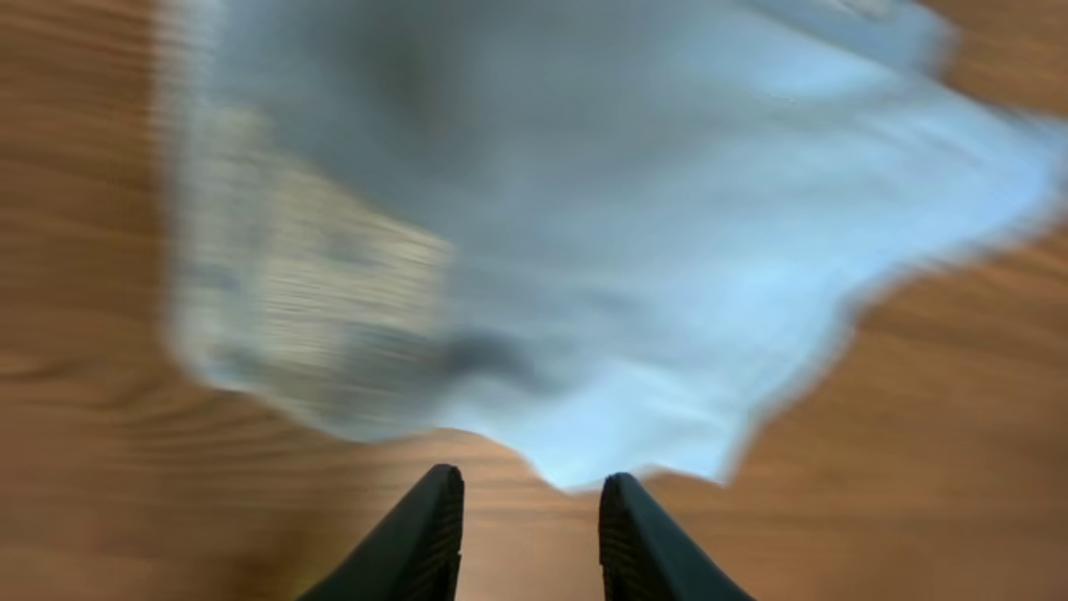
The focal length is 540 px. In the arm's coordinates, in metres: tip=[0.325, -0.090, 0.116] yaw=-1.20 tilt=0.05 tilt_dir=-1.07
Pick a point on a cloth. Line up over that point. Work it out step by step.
Cloth: at (554, 214)
Where the gripper would land: (516, 247)
Gap right in the image ≈ 0.015 m
Gap up in the image ≈ 0.014 m
Image right, in the arm's axes = (cos(yaw), sin(yaw)) = (cos(-1.20), sin(-1.20)) = (0.362, -0.932)
Image up, in the arm's axes = (-sin(yaw), cos(yaw)) = (0.932, 0.362)
Move = gap right × image right + gap up × image up = 0.015 × (0.362, -0.932) + 0.014 × (0.932, 0.362) = (0.018, -0.009) m
New position = tip + move = (0.325, -0.090) + (0.018, -0.009) = (0.343, -0.099) m
Length of the move = √(0.018² + (-0.009)²) = 0.02012 m
Already lined up (within 0.02 m)? 0.02012 ≥ 0.02, so no
